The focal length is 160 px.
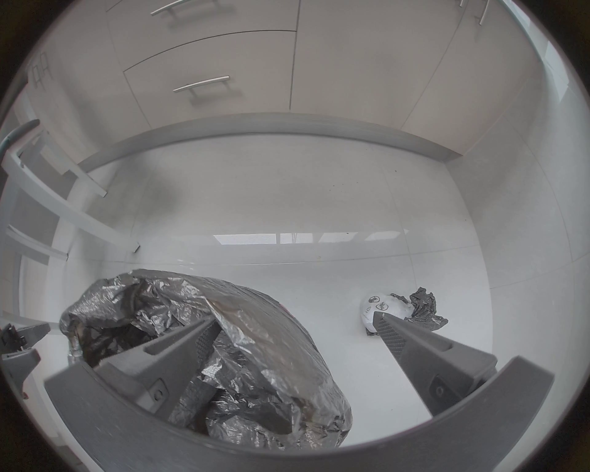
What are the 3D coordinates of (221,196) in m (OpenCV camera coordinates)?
(-0.197, -0.107, 0.398)

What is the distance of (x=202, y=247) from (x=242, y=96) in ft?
1.353

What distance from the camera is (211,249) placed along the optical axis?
345mm

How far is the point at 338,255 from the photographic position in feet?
1.208

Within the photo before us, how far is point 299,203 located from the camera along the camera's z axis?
408 millimetres

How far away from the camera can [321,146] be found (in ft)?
1.651

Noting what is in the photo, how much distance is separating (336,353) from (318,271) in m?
0.188

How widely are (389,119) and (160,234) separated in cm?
75.5

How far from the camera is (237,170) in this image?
1.424 ft

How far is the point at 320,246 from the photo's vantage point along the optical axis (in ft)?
1.220

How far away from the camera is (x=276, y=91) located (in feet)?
1.074

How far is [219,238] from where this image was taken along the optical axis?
1.166 ft

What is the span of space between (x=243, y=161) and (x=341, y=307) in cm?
48.2

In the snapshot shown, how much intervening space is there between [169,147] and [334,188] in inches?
24.58

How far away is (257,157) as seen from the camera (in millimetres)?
459

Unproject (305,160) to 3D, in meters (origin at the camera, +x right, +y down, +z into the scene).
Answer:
(0.033, -0.236, 0.469)

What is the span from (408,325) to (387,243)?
1.242 ft

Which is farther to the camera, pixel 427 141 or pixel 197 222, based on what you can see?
pixel 427 141

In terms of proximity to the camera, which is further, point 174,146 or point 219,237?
point 174,146

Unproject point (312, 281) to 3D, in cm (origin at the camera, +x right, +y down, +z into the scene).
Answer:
(4.0, 10.0, 34.2)
